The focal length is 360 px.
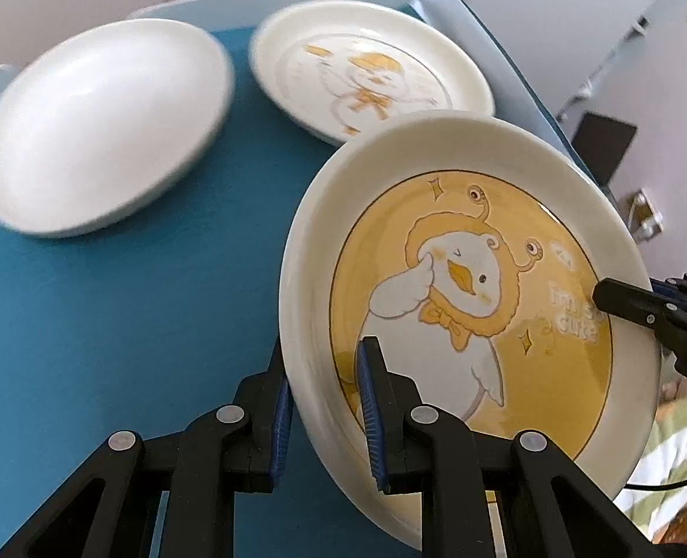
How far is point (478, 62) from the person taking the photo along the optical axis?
0.266 m

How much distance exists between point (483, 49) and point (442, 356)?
0.276 metres

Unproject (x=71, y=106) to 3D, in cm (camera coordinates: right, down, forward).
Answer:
(-20.3, -13.1, 18.8)

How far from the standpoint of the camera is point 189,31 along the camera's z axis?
20.9 centimetres

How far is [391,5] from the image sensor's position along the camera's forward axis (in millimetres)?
288

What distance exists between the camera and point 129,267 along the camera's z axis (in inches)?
7.71

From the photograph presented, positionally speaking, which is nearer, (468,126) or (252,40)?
(468,126)

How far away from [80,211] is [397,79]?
0.262 m

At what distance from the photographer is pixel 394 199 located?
163 millimetres

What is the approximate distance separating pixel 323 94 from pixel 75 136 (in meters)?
0.189

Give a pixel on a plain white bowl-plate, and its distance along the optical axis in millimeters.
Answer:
(101, 125), 196 millimeters

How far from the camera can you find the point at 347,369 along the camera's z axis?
0.135 metres

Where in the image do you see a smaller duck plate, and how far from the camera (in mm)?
(369, 73), 264 mm

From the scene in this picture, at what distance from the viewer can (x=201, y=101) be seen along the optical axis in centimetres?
21.0

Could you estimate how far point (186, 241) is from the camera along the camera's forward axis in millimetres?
211

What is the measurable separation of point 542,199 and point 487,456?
16.2 centimetres

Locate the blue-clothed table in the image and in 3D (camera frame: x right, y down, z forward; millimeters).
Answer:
[66,337], at (-170, 37, 170)

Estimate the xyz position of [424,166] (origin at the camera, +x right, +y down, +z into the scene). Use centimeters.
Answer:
(4.0, -5.5, 16.7)

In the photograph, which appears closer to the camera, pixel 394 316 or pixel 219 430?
pixel 219 430
